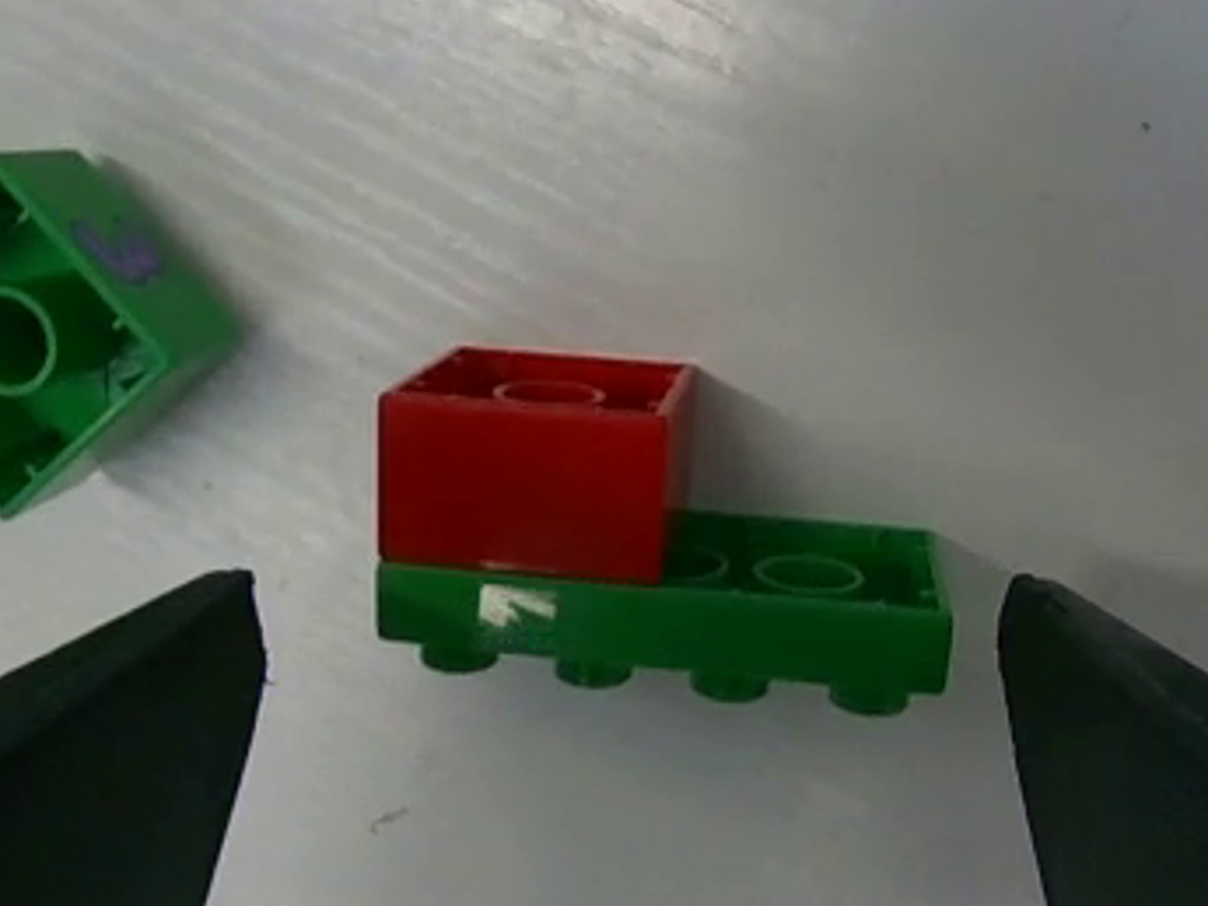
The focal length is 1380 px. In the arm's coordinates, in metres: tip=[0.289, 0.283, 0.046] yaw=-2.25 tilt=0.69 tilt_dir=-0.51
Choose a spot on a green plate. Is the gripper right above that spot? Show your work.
Green plate: at (726, 627)
Going straight down, the gripper lands at: (626, 607)
Offset right in the image ≈ 0.010 m
Offset up in the image ≈ -0.002 m
Image right, in the arm's axes = (cos(yaw), sin(yaw)) = (cos(-2.25), sin(-2.25)) = (-0.628, -0.778)
Image up, in the arm's axes = (-sin(yaw), cos(yaw)) = (0.778, -0.628)
Move = offset right × image right + offset up × image up = 0.010 × (-0.628, -0.778) + (-0.002) × (0.778, -0.628) = (-0.008, -0.007) m
Target = tip + move = (0.289, 0.283) + (-0.008, -0.007) = (0.281, 0.276) m
Length of the move = √((-0.008)² + (-0.007)²) = 0.011 m
Lined up (within 0.02 m)? 0.011 < 0.02, so yes
